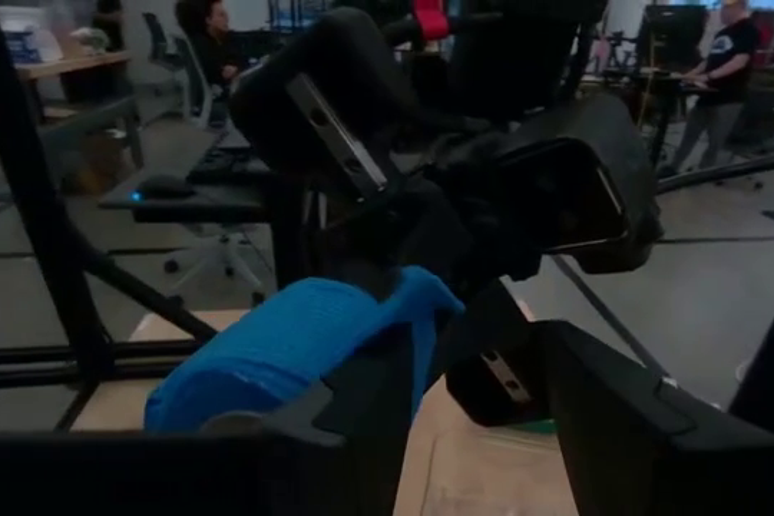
Input: What's the fingertip-to-target distance if the target is the roll at x=287, y=357?
Output: ~4 cm
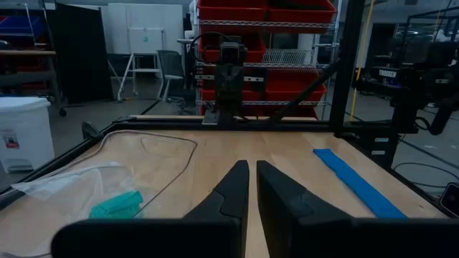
Input: What's the fingertip-to-target distance if the target is the narrow strip at x=355, y=185?
Output: ~39 cm
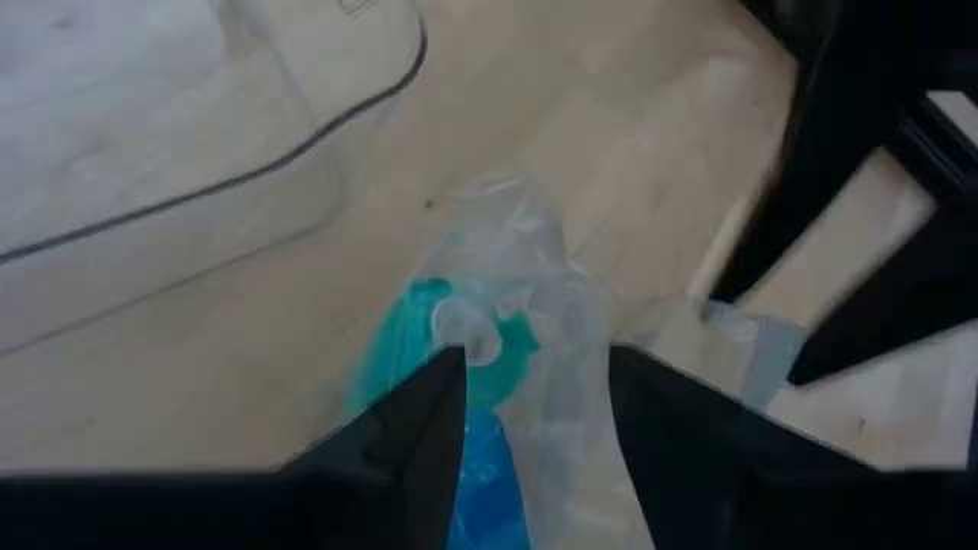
Input: What's the fingertip-to-target distance if the target is the bag at x=535, y=291?
Output: ~15 cm
